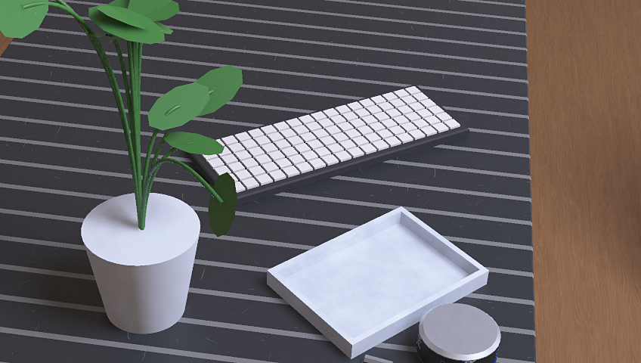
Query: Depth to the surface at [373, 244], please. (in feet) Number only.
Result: 4.4
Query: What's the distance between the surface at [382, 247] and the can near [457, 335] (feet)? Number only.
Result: 0.6
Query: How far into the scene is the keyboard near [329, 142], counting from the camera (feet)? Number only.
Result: 4.8
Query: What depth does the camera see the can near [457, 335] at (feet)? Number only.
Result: 3.8
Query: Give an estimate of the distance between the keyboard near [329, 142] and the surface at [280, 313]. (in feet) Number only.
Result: 1.0
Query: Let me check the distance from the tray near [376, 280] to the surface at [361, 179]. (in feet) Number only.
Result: 0.6
